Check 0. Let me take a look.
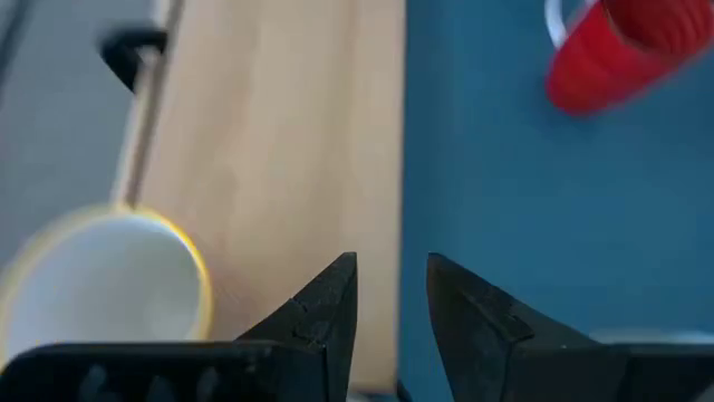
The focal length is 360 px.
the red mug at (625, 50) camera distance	24.9 cm
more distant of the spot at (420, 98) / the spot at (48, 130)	the spot at (48, 130)
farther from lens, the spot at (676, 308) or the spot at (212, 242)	the spot at (676, 308)
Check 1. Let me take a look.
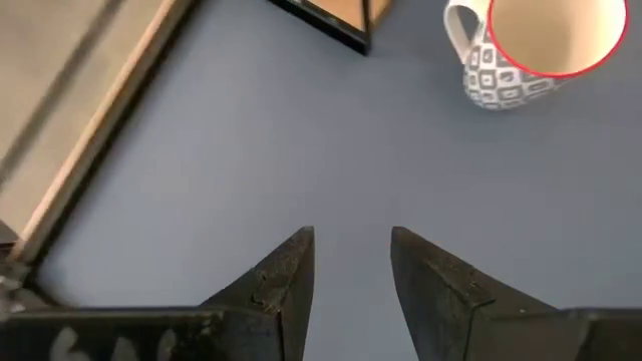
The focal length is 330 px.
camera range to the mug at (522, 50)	23.3 cm
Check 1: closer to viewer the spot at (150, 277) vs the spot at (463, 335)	the spot at (463, 335)
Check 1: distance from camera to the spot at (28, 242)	36.3 cm
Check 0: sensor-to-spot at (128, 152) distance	28.4 cm
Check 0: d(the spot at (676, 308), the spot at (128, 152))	47.2 cm
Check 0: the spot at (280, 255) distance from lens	25.4 cm
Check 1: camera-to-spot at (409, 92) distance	33.0 cm
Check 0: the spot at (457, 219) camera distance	31.6 cm
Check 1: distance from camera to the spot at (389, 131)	33.0 cm
